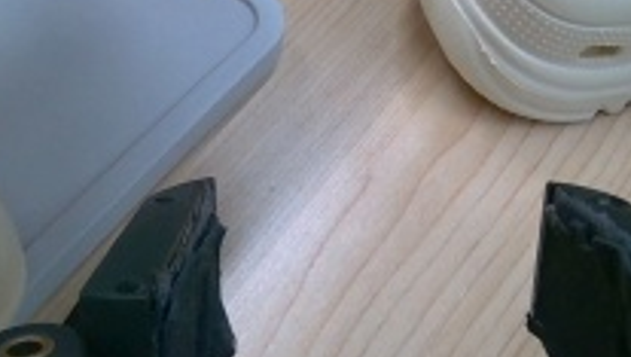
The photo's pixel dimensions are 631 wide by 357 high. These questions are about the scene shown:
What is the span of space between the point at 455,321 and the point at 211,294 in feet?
0.427

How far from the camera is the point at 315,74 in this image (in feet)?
0.822

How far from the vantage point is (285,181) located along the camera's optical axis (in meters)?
0.224

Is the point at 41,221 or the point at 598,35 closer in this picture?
the point at 41,221

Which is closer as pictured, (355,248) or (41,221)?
(41,221)

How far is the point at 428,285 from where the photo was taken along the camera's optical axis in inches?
8.40

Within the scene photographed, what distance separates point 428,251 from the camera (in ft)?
0.720

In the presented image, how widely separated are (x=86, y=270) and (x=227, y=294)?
1.65 inches

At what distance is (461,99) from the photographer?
25.7 centimetres

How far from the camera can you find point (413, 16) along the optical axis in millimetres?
275

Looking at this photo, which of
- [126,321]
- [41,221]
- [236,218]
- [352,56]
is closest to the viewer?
[126,321]

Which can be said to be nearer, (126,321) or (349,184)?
(126,321)

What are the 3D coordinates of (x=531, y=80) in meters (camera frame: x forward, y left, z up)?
(0.234, -0.075, 0.034)

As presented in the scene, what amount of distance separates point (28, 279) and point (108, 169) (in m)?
0.041

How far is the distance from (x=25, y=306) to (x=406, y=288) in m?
0.114

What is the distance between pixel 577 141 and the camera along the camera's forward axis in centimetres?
25.6

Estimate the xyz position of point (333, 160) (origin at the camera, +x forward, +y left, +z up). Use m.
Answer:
(0.232, -0.006, 0.006)

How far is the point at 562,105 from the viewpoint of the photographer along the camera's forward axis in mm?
244

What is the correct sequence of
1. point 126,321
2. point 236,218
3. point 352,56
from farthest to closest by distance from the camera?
point 352,56, point 236,218, point 126,321

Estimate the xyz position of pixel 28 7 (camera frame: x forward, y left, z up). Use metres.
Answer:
(0.231, 0.099, 0.058)

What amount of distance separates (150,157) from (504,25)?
12.4 cm

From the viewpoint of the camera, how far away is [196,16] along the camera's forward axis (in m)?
0.240

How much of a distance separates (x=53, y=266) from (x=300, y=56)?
0.120 metres
